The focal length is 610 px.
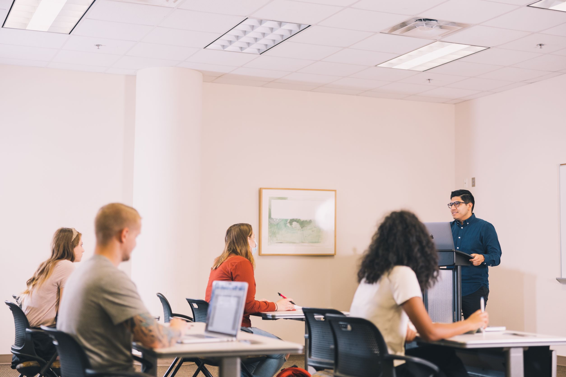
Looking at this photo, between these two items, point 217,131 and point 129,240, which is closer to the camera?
point 129,240

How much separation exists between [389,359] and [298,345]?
0.45 meters

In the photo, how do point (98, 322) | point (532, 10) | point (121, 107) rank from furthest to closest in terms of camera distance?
1. point (121, 107)
2. point (532, 10)
3. point (98, 322)

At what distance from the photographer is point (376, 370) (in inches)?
114

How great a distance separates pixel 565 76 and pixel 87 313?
601 cm

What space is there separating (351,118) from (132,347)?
5.66 m

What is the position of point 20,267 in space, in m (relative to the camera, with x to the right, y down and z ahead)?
(-2.77, 0.84, 6.42)

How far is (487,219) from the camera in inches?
303

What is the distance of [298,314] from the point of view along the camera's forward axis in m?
4.36

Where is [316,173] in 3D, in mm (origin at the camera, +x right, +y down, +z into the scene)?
(429, -193, 7688)

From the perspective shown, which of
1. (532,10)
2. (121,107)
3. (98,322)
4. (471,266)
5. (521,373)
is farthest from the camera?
(121,107)

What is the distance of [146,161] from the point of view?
6574mm

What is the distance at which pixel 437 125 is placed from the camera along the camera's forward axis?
8.34m

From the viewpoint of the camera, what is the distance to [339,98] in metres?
7.88

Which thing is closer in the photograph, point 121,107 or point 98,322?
point 98,322

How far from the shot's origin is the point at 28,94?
21.6 ft

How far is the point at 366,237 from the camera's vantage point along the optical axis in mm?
7887

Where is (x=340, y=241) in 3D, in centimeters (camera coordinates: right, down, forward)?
(73, 68, 774)

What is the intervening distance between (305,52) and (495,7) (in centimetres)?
196

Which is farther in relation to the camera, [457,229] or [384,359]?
[457,229]

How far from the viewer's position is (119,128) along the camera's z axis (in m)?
6.93

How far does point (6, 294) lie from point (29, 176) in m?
1.27

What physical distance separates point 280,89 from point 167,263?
2603 mm
